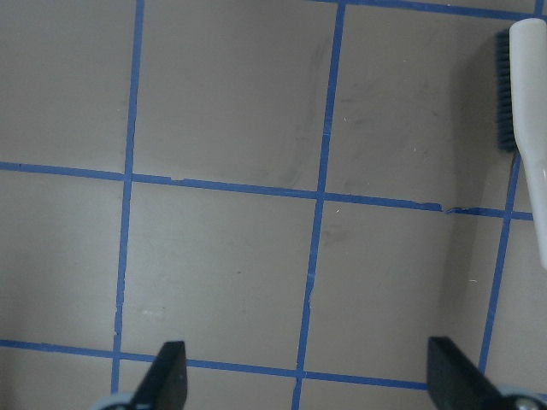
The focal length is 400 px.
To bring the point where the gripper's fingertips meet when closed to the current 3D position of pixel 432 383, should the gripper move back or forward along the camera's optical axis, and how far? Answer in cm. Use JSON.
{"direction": "back", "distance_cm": 1.8}

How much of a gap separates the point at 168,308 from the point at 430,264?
0.35 meters

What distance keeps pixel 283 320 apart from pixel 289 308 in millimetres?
18

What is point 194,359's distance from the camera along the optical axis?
1.734ft

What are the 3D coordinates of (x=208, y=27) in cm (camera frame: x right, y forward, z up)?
(-8.6, 48.0, 21.3)

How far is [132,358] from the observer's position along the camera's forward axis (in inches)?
20.86

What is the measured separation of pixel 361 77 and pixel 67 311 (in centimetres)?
48.8

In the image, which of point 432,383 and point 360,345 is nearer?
point 432,383

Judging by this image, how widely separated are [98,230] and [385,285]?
37.9 centimetres

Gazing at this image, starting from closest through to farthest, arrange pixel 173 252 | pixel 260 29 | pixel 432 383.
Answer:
pixel 432 383
pixel 260 29
pixel 173 252

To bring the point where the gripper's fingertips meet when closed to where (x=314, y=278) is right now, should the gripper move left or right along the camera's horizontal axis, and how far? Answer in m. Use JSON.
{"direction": "right", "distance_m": 0.036}

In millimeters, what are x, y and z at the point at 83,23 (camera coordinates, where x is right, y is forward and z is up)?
(-239, 481, 219)

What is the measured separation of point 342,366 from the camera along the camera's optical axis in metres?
0.53

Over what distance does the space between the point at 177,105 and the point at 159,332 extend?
0.30 metres

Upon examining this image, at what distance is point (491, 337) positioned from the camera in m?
0.52

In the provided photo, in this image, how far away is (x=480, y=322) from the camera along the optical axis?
51.7cm

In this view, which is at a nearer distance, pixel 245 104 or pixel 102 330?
pixel 245 104

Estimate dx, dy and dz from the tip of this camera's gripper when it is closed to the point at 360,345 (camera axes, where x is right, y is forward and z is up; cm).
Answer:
(9.7, 36.3, -13.0)

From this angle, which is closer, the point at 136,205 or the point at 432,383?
the point at 432,383

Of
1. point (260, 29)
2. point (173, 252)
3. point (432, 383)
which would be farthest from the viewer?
point (173, 252)

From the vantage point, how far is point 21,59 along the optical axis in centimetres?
48.7

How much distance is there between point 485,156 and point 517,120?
0.06 meters

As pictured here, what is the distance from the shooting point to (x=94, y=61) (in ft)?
1.59

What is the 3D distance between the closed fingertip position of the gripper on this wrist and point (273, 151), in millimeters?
359

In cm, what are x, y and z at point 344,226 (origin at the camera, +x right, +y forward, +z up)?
(8.4, 50.6, -3.1)

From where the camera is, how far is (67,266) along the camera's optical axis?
0.52 metres

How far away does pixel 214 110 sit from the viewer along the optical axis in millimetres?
491
